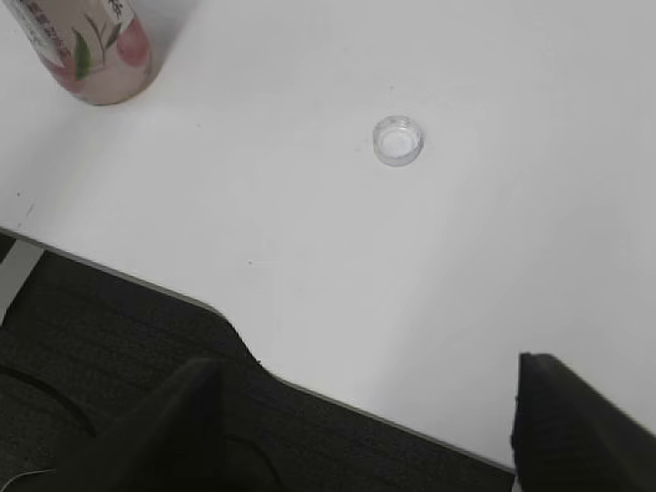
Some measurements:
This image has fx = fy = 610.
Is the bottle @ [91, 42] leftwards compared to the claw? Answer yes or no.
yes

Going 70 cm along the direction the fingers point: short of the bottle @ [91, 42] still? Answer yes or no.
no

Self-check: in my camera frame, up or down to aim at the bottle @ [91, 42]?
up

